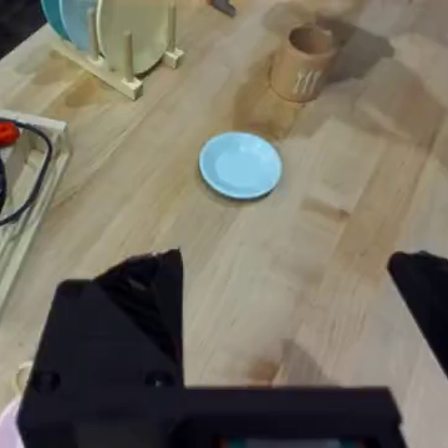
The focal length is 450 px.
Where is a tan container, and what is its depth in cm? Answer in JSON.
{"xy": [308, 50], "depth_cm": 49.2}
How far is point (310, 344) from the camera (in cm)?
35.9
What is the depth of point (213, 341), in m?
0.355
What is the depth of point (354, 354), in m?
0.358
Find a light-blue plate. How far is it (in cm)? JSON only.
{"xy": [239, 157], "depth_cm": 44.8}
